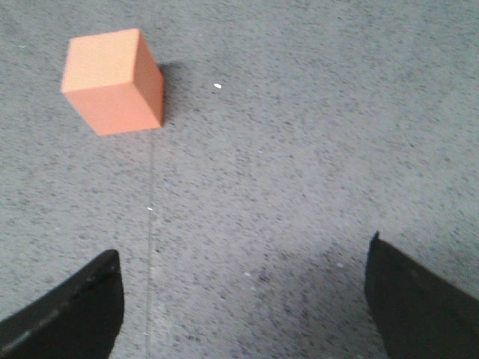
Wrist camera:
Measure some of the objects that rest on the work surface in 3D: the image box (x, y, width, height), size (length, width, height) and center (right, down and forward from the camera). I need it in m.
orange cube: [61, 28, 103, 107]; [0.066, 0.062, 0.060]; [-0.106, -0.083, 0.326] m

